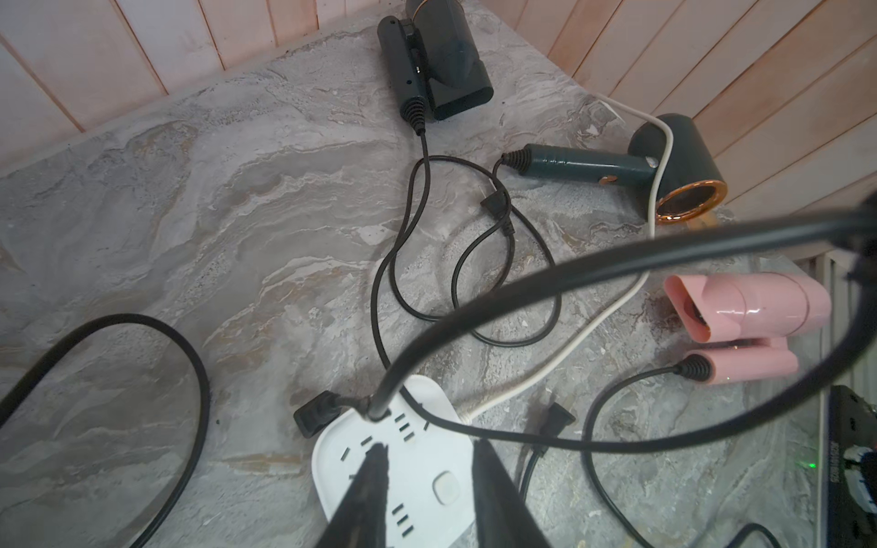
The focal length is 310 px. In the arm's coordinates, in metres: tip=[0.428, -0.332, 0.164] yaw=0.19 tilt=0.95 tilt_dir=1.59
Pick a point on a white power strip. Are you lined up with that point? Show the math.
White power strip: at (423, 479)
Going straight down, the gripper lands at: (385, 447)
Error right in the picture ≈ 0.022 m
Error up in the picture ≈ -0.017 m
Picture right, in the arm's axes = (cos(yaw), sin(yaw)) = (cos(0.19), sin(0.19)) = (0.982, 0.189)
Picture up, in the arm's axes = (-sin(yaw), cos(yaw)) = (-0.189, 0.982)
Move = error right × picture right + error up × picture up = 0.022 × (0.982, 0.189) + (-0.017) × (-0.189, 0.982) = (0.025, -0.013) m
Target = tip + move = (0.428, -0.332) + (0.025, -0.013) = (0.453, -0.345) m
Distance to move = √(0.025² + (-0.013)²) = 0.028 m
Lined up (within 0.02 m)? 0.028 ≥ 0.02, so no
